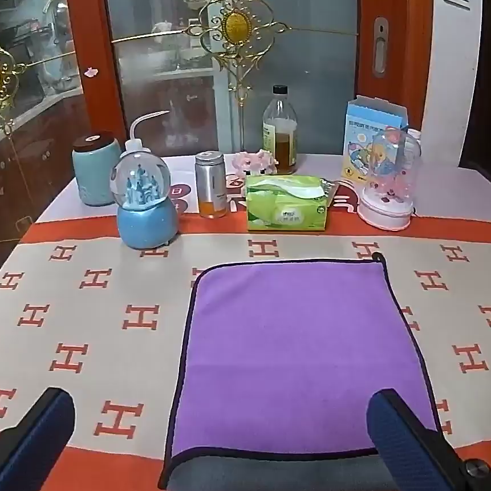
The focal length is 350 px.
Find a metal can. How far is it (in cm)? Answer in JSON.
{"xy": [207, 164], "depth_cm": 56.7}
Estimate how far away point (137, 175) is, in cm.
50.9
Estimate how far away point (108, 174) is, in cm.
66.0
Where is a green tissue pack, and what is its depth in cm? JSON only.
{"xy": [280, 203], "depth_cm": 54.9}
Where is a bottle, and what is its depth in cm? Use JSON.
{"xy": [280, 120], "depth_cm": 67.1}
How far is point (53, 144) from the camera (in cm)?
91.7
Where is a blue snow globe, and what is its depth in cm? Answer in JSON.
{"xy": [141, 179], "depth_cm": 51.8}
